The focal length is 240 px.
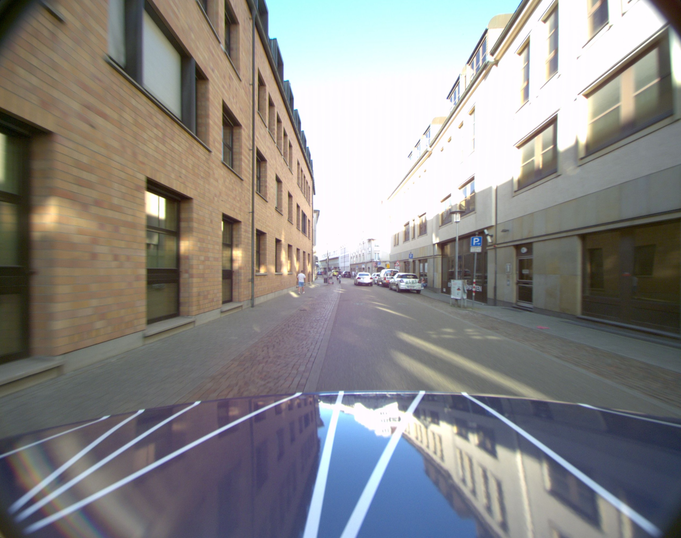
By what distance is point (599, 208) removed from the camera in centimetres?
679

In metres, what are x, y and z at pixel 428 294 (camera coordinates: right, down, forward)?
(7.03, 1.82, 19.47)

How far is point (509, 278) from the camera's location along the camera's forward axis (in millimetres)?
10765

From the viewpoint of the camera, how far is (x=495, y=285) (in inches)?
470

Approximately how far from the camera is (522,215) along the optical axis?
9965 mm

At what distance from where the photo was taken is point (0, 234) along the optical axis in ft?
10.7

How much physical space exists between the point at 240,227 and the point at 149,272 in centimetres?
425

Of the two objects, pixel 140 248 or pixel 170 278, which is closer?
pixel 140 248

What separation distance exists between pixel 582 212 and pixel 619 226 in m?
1.21

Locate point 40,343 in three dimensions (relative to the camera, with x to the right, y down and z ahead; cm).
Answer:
(-416, 99, 330)

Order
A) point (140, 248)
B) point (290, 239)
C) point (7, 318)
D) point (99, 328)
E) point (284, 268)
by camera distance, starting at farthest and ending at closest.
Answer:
point (290, 239)
point (284, 268)
point (140, 248)
point (99, 328)
point (7, 318)

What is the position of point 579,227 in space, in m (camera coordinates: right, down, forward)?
(7.34, -1.35, 7.39)

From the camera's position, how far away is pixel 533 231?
928 centimetres

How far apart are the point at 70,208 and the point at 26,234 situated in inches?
23.2

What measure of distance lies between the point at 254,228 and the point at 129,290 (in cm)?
659

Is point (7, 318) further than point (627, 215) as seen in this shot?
No

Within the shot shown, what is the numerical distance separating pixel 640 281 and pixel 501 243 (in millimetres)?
5386

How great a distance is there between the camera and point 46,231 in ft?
10.8

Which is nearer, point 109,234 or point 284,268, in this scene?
point 109,234

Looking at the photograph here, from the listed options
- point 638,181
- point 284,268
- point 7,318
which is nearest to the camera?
point 7,318

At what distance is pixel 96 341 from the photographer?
12.9ft

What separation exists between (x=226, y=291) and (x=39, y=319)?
6022 mm

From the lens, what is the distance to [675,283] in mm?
5545
